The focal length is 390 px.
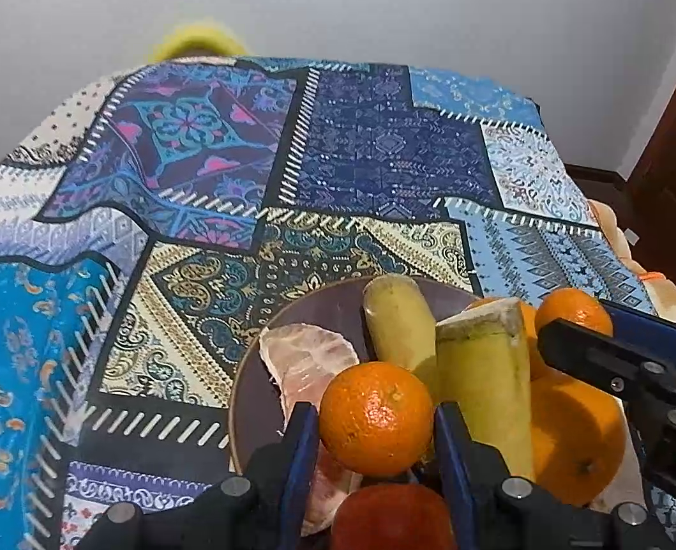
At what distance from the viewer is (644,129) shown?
1.515 m

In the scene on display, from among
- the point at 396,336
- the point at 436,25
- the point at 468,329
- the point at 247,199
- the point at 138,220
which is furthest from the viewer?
the point at 436,25

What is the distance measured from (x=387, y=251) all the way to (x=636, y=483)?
24.2 centimetres

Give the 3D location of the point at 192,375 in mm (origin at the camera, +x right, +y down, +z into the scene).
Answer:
(-77, 51, 192)

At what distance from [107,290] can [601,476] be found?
275 millimetres

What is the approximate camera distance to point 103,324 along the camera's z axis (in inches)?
7.75

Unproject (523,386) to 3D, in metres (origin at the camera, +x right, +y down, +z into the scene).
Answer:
(0.062, 0.037, 0.119)

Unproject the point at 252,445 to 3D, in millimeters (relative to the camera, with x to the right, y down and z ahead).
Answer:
(-38, 71, 153)

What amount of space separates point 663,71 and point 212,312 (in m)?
2.255

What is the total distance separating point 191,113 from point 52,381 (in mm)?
280

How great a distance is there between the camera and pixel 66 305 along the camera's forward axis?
0.182m

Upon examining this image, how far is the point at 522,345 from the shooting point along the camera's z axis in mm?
121

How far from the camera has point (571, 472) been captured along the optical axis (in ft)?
0.406

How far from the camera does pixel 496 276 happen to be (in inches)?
11.15

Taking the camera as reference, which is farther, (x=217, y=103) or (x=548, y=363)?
(x=217, y=103)

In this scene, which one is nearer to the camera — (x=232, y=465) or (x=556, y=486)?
(x=556, y=486)

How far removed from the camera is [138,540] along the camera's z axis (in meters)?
0.057

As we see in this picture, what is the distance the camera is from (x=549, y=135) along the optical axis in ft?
4.932

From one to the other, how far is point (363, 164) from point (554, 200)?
0.206m

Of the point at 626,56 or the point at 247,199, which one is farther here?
the point at 626,56

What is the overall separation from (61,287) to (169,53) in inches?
40.04

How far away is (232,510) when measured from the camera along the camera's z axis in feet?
0.219

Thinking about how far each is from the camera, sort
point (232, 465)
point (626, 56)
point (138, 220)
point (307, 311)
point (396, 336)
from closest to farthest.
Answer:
point (232, 465) < point (396, 336) < point (307, 311) < point (138, 220) < point (626, 56)
